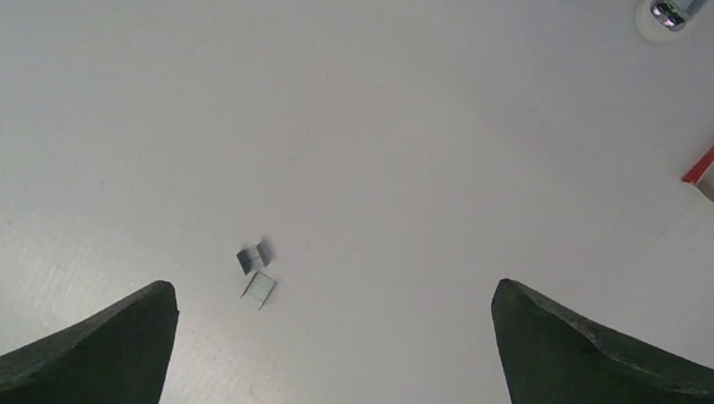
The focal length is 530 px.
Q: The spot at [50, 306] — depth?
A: 297 millimetres.
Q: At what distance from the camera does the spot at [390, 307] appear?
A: 291 millimetres.
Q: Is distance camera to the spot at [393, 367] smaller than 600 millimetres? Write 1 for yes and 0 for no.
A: 1
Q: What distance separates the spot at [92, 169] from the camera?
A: 288 millimetres.
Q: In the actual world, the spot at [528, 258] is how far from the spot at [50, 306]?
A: 273 millimetres.
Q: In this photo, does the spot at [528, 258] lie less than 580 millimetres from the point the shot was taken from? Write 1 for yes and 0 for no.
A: 1
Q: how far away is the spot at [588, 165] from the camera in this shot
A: 280 millimetres.
